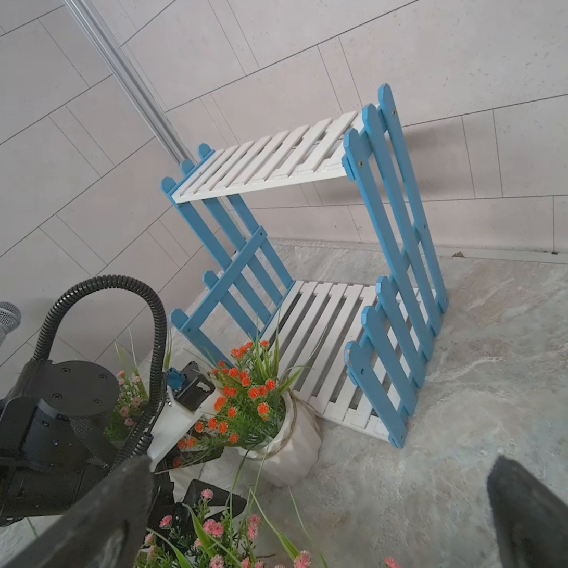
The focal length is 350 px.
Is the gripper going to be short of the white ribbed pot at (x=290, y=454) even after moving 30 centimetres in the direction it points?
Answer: no
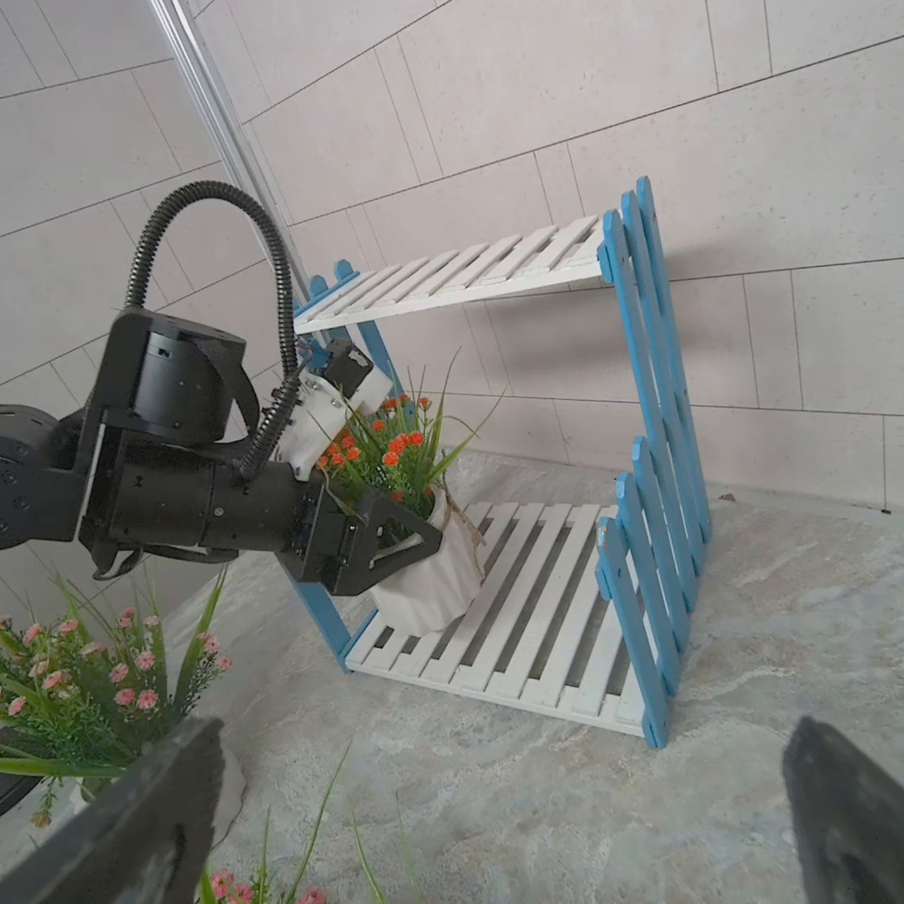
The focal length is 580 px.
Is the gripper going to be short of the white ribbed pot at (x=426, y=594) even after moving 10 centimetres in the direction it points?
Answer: yes
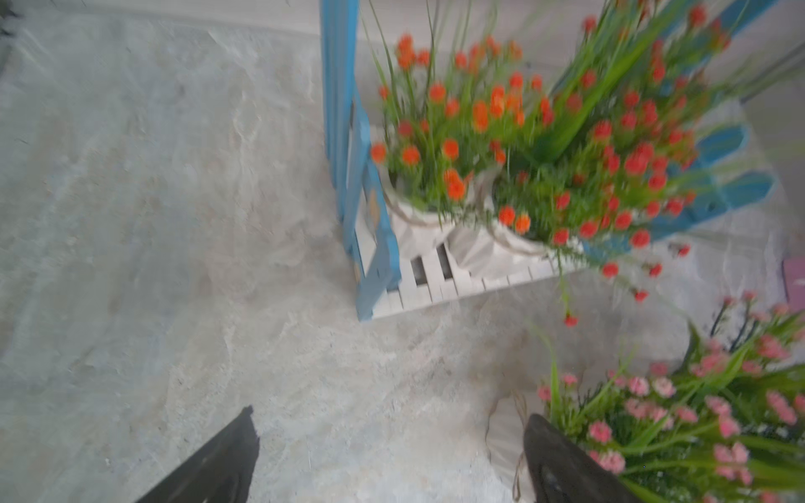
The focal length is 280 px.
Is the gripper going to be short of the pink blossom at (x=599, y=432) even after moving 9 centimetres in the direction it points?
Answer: no
